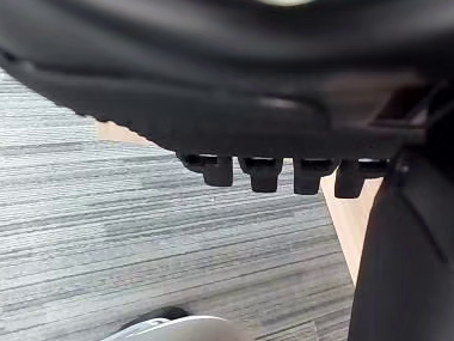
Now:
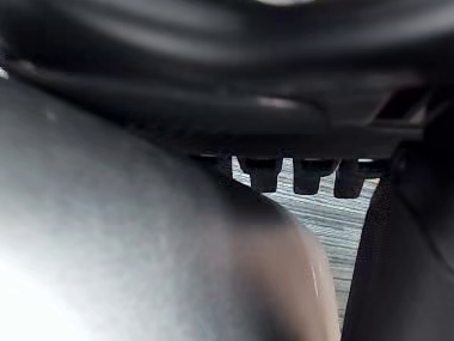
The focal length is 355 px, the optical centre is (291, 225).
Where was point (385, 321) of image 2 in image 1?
on the gripper
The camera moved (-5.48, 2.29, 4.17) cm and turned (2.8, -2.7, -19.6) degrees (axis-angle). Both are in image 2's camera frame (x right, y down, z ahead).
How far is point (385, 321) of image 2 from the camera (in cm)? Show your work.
In image 1: it moves with the camera, so can't triangulate
Depth by eye ≈ 5.6 cm
